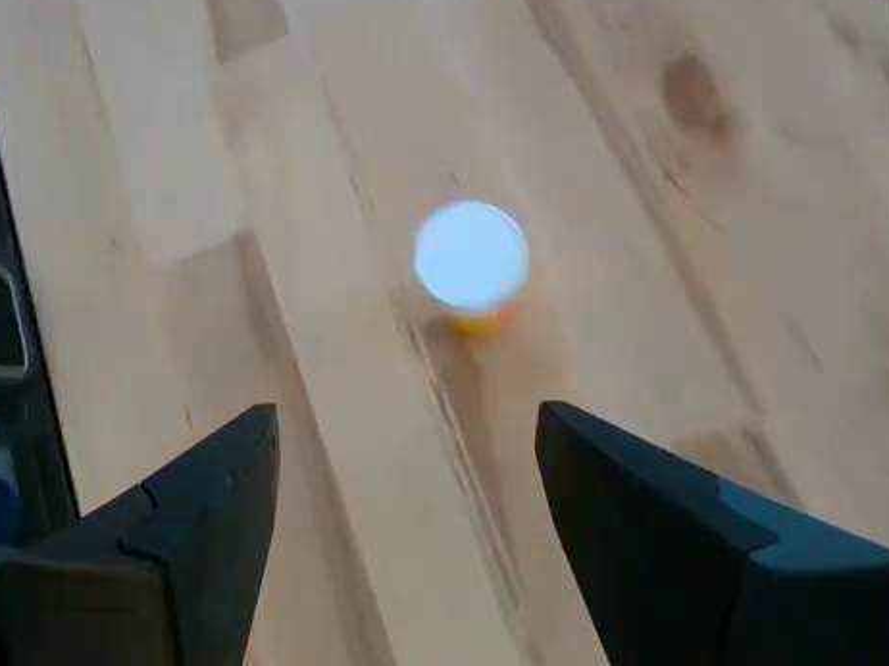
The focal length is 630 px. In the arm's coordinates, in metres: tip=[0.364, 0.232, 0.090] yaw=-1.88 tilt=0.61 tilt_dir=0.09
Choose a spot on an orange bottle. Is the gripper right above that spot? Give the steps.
Orange bottle: pixel (472, 262)
Spot straight below the gripper: (471, 435)
Error right in the image ≈ 0.006 m
Error up in the image ≈ 0.040 m
Image right, in the arm's axes = (cos(yaw), sin(yaw)) = (cos(-1.88), sin(-1.88)) = (-0.304, -0.953)
Image up, in the arm's axes = (-sin(yaw), cos(yaw)) = (0.953, -0.304)
Move = error right × image right + error up × image up = 0.006 × (-0.304, -0.953) + 0.040 × (0.953, -0.304) = (0.036, -0.018) m
Target = tip + move = (0.364, 0.232) + (0.036, -0.018) = (0.400, 0.214) m
Length of the move = √(0.036² + (-0.018)²) = 0.040 m
Lined up (within 0.02 m)? 0.040 ≥ 0.02, so no
